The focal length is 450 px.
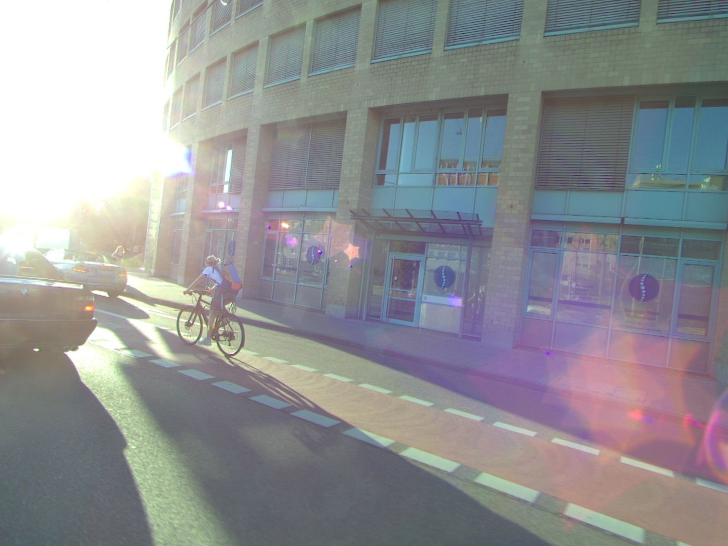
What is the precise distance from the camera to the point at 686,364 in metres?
10.9

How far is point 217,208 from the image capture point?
72.0 ft

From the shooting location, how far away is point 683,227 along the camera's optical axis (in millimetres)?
10831

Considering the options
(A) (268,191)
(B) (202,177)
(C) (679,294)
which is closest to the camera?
(C) (679,294)

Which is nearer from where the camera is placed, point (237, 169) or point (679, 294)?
point (679, 294)

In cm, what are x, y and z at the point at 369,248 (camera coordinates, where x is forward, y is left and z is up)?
(1558, -20, 82)

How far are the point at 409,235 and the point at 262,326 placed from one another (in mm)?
5296

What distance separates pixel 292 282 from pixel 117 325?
8464 mm

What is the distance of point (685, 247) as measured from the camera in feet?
41.5

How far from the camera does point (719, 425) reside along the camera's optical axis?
22.0 feet

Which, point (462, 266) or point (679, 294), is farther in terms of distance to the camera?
point (462, 266)

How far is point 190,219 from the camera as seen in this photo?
22.4 meters

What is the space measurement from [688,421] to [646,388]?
185 cm

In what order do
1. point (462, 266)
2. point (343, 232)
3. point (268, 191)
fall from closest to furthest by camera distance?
point (462, 266) → point (343, 232) → point (268, 191)

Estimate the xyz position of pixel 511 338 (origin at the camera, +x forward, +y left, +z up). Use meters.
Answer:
(12.04, -4.03, -1.72)

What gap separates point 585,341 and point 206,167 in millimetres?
18704

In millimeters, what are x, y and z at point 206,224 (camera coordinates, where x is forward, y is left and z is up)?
(22729, 7835, 2280)

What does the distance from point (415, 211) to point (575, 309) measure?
5597mm

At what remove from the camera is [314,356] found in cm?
883

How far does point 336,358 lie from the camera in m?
8.83

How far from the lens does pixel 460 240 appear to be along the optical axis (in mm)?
13518

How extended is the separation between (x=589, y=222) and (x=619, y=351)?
3.37 metres

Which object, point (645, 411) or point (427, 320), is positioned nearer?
point (645, 411)
